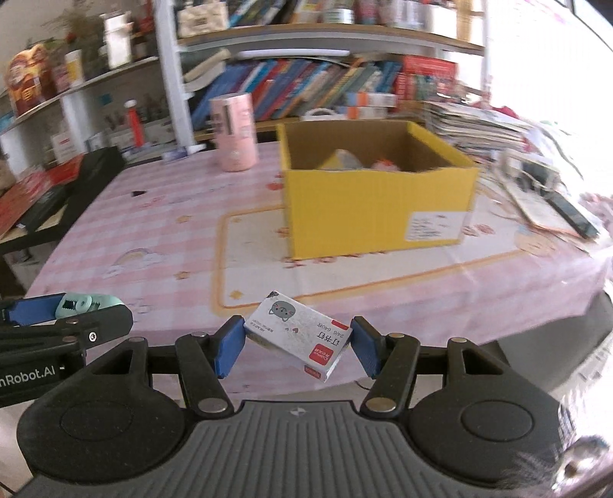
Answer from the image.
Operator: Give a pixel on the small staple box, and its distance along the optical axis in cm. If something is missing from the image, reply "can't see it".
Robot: x=299, y=341, 12.8 cm
